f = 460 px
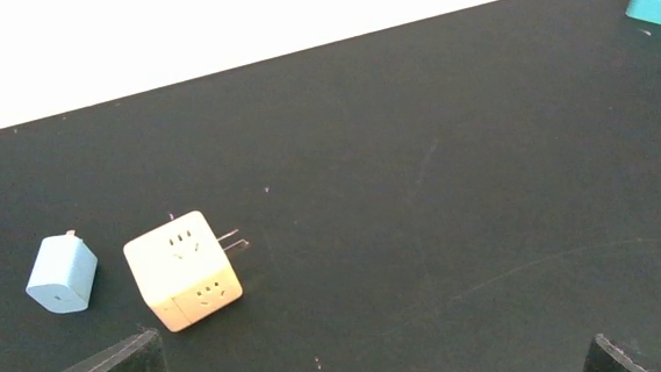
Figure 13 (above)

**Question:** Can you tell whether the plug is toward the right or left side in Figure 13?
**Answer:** Left

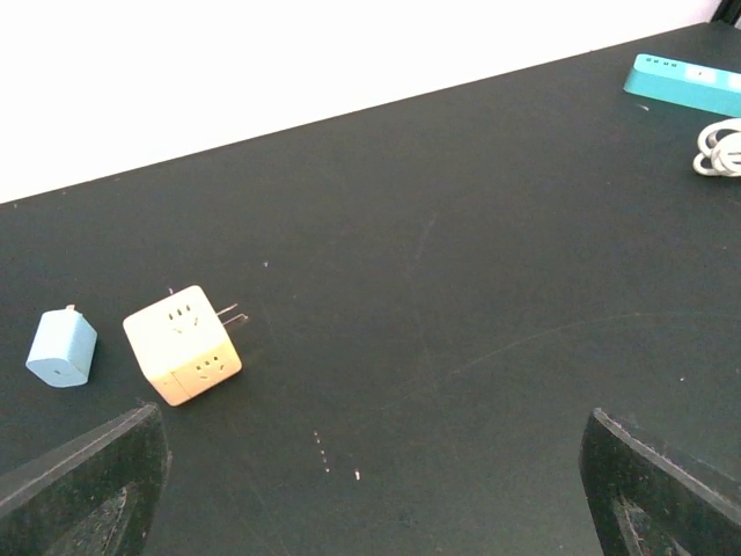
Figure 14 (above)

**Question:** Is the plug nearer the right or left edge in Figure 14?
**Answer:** Left

